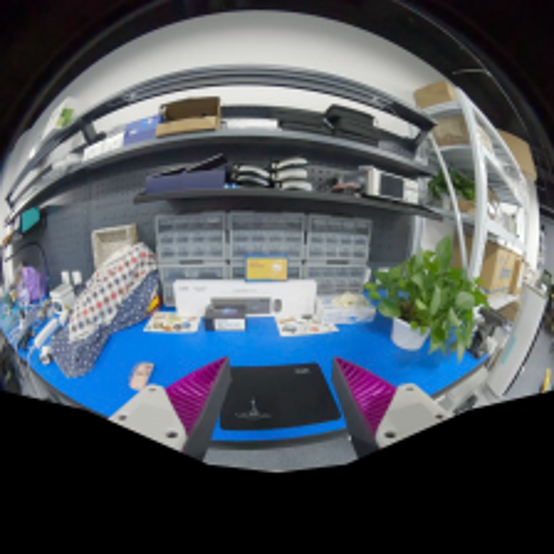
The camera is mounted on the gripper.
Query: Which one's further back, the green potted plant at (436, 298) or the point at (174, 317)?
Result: point at (174, 317)
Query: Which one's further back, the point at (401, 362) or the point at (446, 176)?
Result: point at (446, 176)
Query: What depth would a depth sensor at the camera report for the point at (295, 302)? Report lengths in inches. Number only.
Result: 32.5
